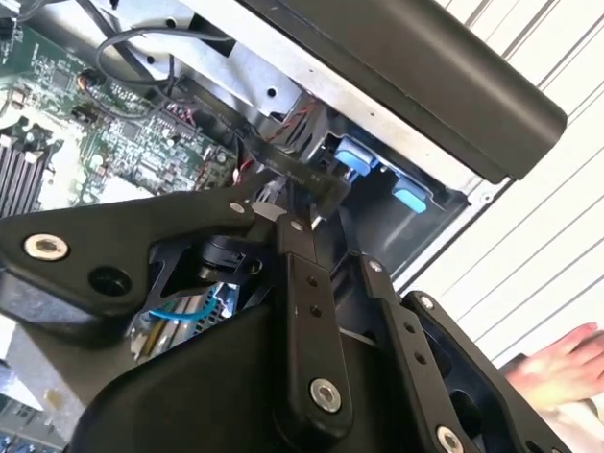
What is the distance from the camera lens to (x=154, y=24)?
0.195 m

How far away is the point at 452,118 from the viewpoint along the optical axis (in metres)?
0.143

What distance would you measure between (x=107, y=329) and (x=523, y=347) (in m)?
0.479

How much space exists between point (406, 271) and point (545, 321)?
0.319 meters

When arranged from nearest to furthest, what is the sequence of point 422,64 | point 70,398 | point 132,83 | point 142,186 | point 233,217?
1. point 70,398
2. point 233,217
3. point 422,64
4. point 132,83
5. point 142,186

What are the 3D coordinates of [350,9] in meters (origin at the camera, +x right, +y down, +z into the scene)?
(0.017, -0.073, 0.127)

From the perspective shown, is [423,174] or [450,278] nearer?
[423,174]

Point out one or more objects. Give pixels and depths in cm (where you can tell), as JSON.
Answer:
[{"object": "black wire connector", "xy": [321, 187]}, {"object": "case", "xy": [427, 73], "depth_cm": 13.7}]

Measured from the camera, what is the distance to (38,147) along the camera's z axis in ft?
1.024

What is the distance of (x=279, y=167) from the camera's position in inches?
5.26

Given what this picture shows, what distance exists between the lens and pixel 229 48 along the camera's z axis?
0.200m

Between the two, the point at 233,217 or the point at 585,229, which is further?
the point at 585,229

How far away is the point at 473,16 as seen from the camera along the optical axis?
27.0cm

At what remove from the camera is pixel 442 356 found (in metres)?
0.106

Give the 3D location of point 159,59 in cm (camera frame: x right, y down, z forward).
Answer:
(-10.9, -12.8, 28.8)

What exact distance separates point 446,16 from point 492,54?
0.022m

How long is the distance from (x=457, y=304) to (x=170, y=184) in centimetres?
30.8

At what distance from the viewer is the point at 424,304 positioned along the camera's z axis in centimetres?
11.7
